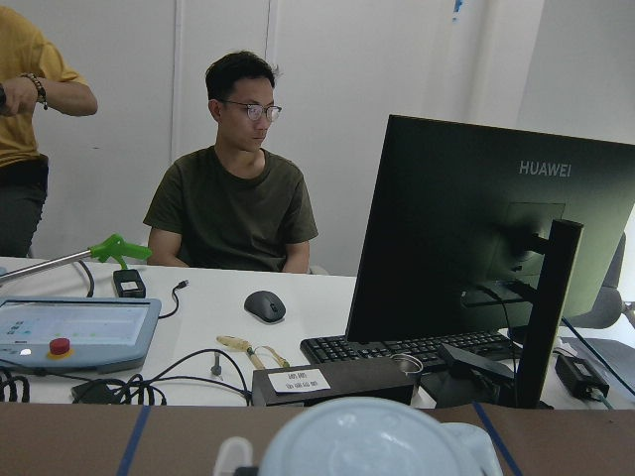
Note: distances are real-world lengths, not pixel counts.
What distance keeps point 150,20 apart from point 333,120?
3.195 feet

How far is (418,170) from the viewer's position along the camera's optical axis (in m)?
0.579

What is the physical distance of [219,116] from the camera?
131.0 cm

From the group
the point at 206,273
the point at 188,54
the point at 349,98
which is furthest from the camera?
the point at 349,98

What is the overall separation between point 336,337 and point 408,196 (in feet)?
1.327

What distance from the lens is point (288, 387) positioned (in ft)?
2.107

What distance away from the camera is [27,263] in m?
1.107

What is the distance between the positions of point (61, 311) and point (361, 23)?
1.952 meters

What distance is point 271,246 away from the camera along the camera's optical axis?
145.1 cm

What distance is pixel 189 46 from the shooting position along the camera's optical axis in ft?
7.070

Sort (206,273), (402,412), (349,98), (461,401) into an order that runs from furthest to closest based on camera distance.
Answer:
(349,98)
(206,273)
(461,401)
(402,412)

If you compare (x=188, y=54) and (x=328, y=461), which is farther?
(x=188, y=54)

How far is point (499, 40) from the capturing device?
1914mm

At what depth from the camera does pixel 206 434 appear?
1.594 ft

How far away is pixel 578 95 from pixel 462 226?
1.507m

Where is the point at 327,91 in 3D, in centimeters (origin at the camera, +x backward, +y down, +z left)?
(-231.6, -73.2, -4.6)

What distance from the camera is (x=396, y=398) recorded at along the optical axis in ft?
2.210

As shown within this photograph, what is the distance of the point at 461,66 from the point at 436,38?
0.385 meters

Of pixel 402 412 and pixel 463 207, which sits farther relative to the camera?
pixel 463 207

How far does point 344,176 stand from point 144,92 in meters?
1.071

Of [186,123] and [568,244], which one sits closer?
[568,244]

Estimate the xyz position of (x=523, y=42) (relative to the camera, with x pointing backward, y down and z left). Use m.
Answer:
(-1.762, -0.749, -0.787)

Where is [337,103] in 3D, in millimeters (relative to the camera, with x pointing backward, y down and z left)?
(-2342, -679, -97)
